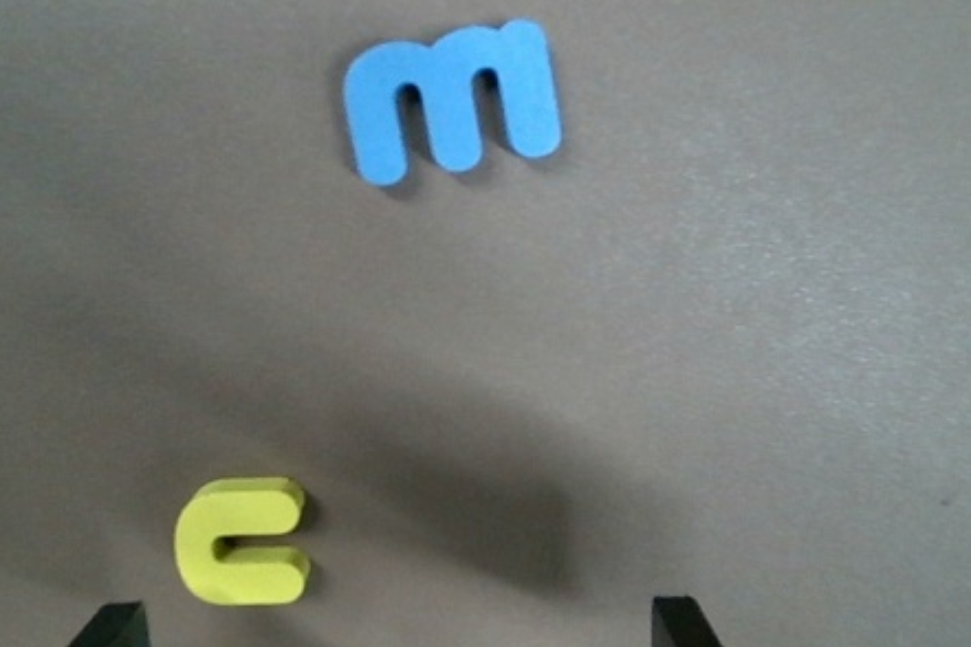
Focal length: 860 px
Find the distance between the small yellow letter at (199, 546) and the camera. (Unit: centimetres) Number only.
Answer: 16.3
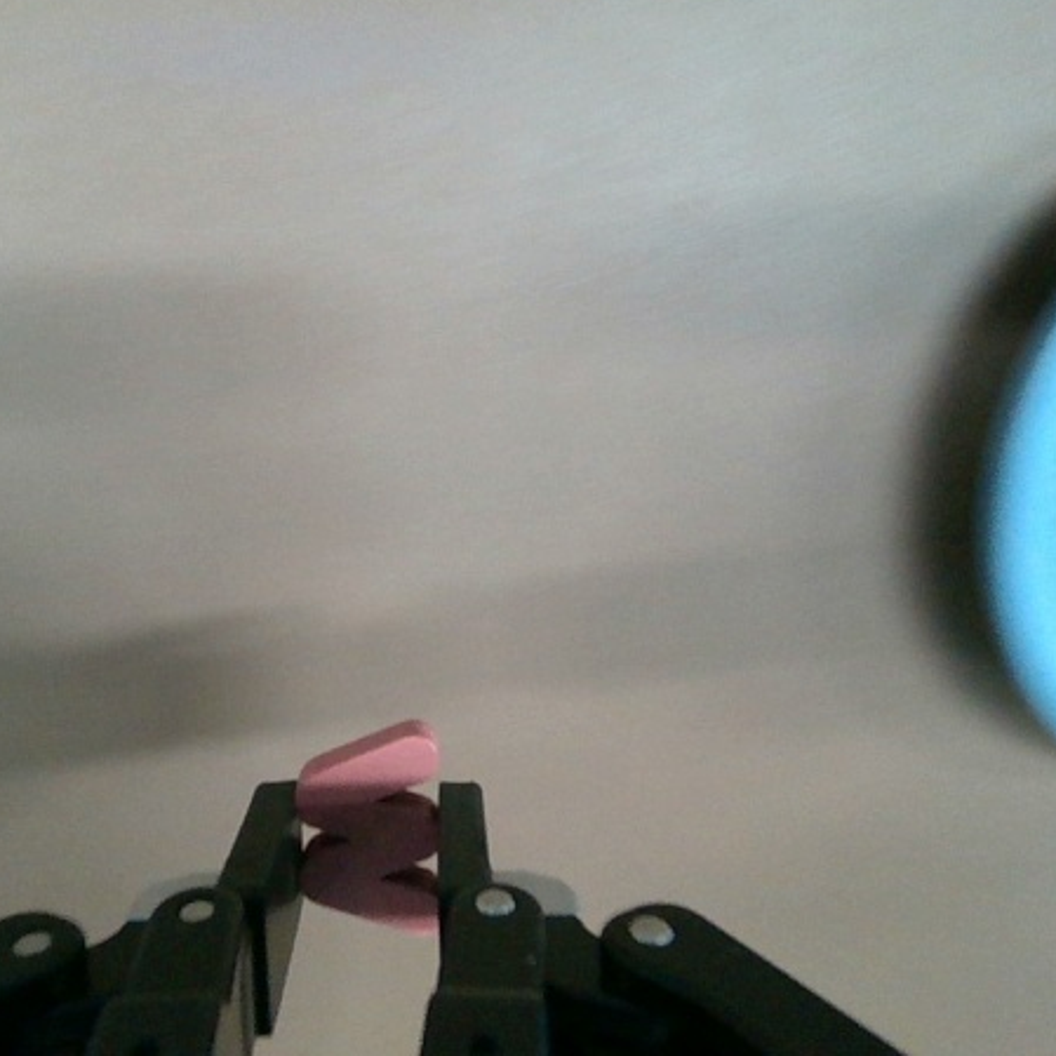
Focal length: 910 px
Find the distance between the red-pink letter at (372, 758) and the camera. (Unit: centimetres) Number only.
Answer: 14.6
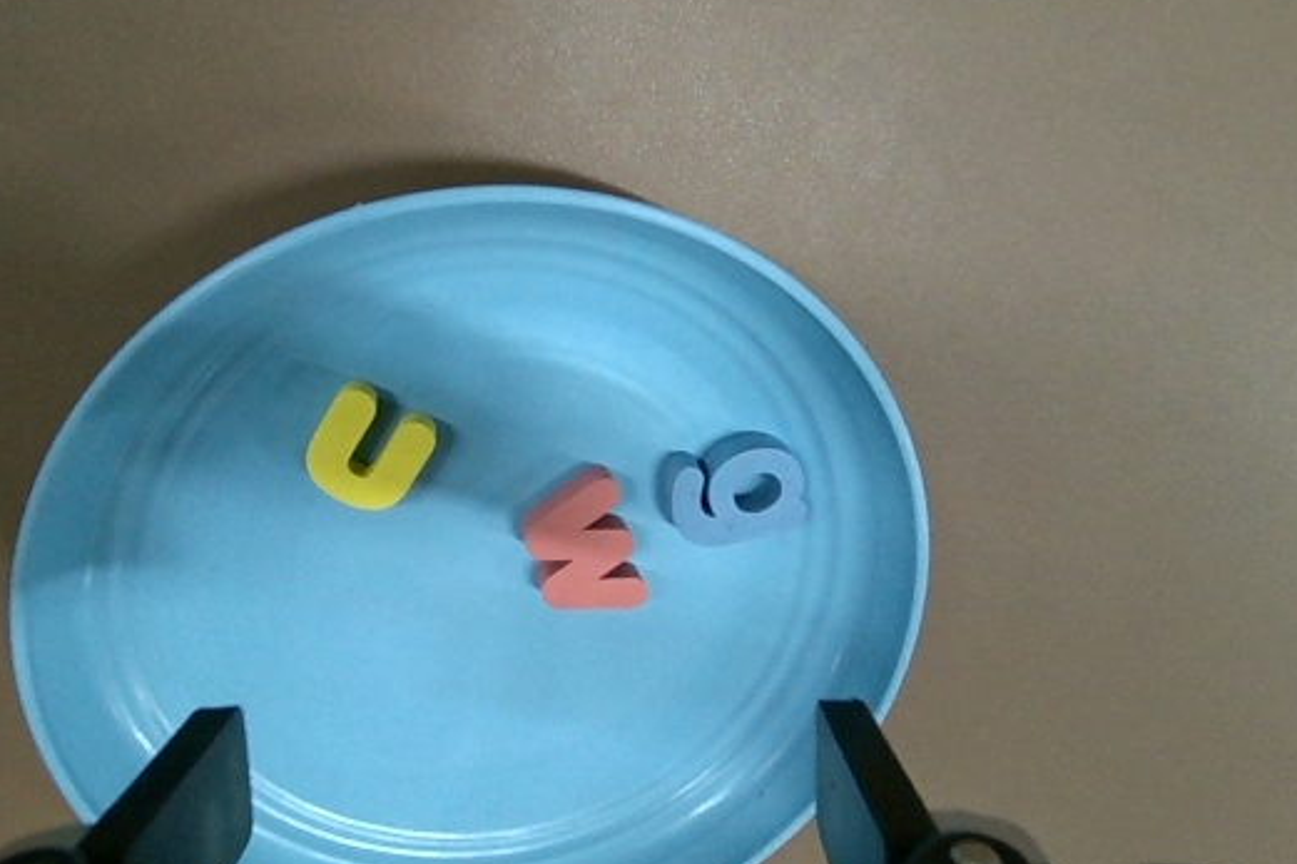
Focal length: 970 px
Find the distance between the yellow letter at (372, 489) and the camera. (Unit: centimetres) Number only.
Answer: 20.5
